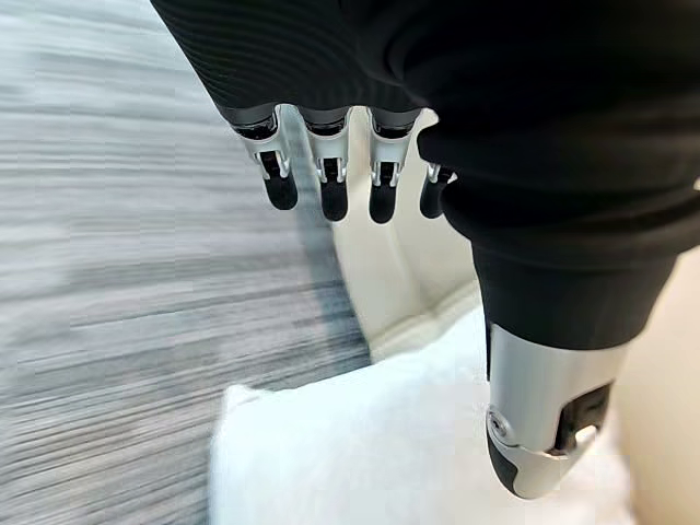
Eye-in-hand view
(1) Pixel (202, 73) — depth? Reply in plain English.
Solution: Measured from the camera, pixel (202, 73) is 3.2 inches away.
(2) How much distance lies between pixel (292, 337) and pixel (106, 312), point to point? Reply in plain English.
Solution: The distance separating pixel (292, 337) and pixel (106, 312) is roughly 8.5 inches.
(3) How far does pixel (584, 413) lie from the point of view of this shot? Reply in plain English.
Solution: The depth of pixel (584, 413) is 2.5 inches.
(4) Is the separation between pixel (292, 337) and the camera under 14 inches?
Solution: No.
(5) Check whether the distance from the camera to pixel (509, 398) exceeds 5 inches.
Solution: No.
